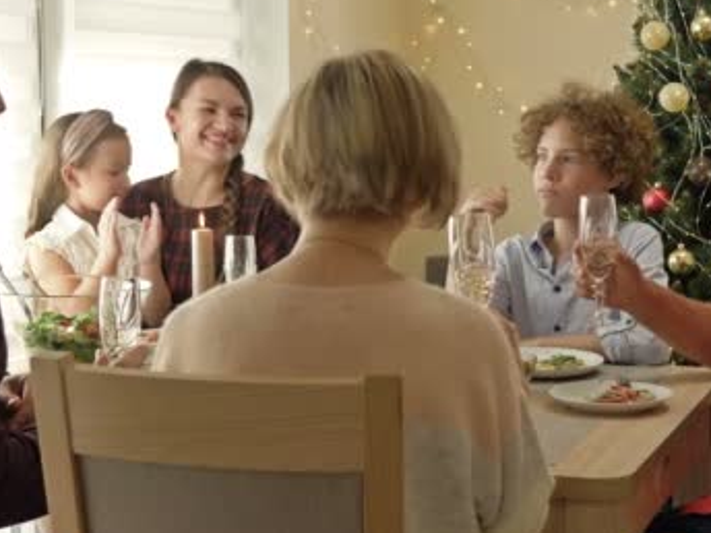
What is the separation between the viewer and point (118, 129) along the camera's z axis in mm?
3288

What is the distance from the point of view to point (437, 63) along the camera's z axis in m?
5.11

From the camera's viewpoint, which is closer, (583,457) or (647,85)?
(583,457)

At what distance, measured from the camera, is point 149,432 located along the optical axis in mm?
1132

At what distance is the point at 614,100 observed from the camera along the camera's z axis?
2954mm

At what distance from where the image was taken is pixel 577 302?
279 cm

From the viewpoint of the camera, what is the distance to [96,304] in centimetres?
229

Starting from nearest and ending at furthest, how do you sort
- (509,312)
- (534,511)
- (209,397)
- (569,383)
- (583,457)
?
(209,397)
(534,511)
(583,457)
(569,383)
(509,312)

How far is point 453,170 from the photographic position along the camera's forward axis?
1.36 meters

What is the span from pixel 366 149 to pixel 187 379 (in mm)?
332

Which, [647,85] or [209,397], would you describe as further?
[647,85]

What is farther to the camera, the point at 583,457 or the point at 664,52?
the point at 664,52

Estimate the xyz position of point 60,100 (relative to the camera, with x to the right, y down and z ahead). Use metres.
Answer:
(-0.86, -0.48, 3.59)

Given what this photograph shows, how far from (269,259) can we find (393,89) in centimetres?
209

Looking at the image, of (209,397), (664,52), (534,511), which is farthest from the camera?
(664,52)

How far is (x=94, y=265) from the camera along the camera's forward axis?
9.94ft

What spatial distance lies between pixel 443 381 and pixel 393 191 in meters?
0.22

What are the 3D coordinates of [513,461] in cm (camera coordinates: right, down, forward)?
(17, 21, 130)

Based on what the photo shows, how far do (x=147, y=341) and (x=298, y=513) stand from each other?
3.44 feet

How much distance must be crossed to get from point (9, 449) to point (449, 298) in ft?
2.09

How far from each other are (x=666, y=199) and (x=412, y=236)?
1517mm

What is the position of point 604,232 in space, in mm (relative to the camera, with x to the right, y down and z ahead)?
(425, -58, 2051)

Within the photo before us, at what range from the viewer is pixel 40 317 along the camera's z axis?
205cm
